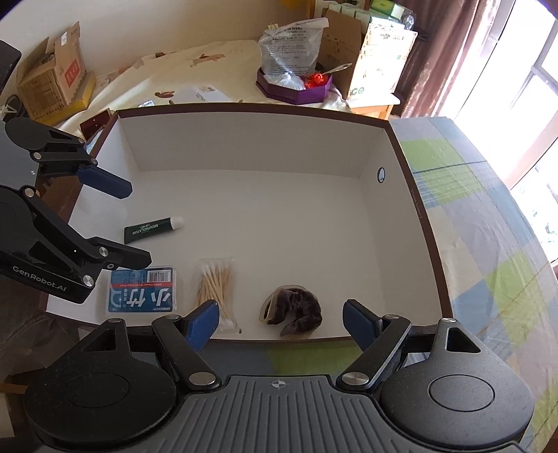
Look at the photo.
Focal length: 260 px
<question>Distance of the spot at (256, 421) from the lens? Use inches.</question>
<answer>1.7</answer>
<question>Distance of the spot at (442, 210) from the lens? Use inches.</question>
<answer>14.7</answer>
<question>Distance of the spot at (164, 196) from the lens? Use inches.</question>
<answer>13.0</answer>
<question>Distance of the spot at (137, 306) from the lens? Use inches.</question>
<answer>9.1</answer>
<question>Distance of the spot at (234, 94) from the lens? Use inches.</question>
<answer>36.3</answer>
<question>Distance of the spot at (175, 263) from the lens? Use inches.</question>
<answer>11.4</answer>
